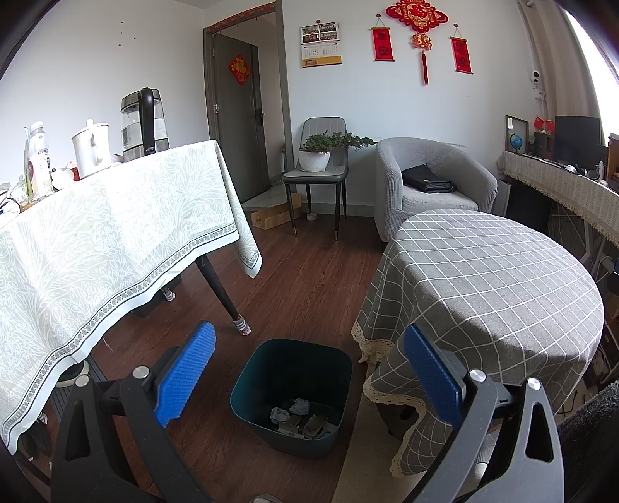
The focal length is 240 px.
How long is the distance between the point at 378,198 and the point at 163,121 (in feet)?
3.90

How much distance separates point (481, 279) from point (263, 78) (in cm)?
314.1

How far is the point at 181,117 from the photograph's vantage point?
5.294 ft

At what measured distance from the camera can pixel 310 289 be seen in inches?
44.96

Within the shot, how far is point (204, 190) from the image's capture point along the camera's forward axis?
1.774 feet

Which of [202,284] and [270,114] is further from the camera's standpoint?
[270,114]

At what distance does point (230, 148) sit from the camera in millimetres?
2272

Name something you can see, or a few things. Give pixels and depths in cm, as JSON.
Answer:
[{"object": "bin", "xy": [294, 391], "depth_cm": 62.2}]

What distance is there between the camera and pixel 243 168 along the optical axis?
252.1 centimetres

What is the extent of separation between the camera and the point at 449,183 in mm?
1241

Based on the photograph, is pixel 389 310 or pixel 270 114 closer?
pixel 389 310

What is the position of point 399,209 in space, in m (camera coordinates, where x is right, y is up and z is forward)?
(0.483, 0.247, 1.169)

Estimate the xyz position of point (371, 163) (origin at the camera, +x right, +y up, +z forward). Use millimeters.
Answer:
(491, 712, 1670)

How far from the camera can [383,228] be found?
1263 mm

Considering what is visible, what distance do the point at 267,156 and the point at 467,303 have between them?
3.04 m

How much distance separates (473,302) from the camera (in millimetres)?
241

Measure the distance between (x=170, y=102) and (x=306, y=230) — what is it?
163.1 cm

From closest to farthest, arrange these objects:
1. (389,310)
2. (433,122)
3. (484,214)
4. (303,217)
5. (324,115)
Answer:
(389,310) < (484,214) < (433,122) < (324,115) < (303,217)
